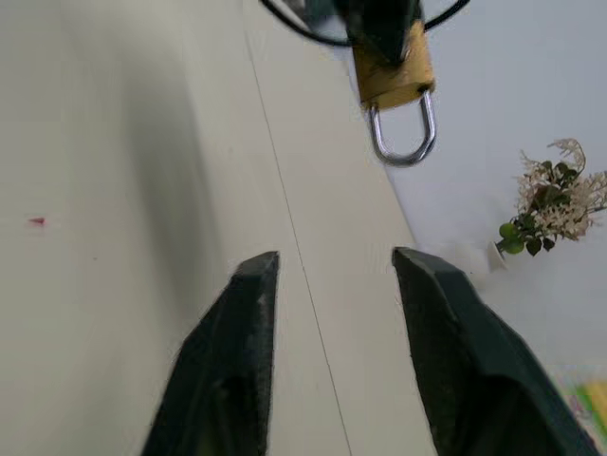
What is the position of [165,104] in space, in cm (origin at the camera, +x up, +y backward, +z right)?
(10.2, -30.3, -11.0)

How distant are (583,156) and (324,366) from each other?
1.519 feet

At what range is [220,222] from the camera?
0.973ft

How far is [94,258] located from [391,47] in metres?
0.180

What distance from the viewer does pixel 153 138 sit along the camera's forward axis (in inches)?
10.90

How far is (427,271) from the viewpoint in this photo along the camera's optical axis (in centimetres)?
7.7

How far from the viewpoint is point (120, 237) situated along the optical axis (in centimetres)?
21.9

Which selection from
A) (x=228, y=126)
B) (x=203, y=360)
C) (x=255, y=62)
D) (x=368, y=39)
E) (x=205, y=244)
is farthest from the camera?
(x=255, y=62)

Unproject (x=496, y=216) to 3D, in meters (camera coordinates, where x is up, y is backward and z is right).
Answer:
(0.019, -0.590, 0.314)

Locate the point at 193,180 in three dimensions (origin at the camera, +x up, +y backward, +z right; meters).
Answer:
(0.038, -0.293, -0.084)

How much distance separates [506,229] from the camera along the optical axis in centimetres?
54.8

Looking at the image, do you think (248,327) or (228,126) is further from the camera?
(228,126)

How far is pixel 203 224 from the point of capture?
0.281m

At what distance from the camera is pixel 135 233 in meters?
0.228

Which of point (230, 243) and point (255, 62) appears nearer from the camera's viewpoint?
point (230, 243)

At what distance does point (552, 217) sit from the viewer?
50.6 centimetres

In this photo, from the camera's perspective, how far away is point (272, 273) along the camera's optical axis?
0.290 ft

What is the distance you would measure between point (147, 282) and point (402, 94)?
0.573 feet

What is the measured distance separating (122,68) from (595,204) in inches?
22.52

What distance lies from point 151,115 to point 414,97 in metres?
0.223

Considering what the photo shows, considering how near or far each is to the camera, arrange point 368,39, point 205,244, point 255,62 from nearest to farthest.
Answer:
point 368,39, point 205,244, point 255,62

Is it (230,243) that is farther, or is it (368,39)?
(230,243)
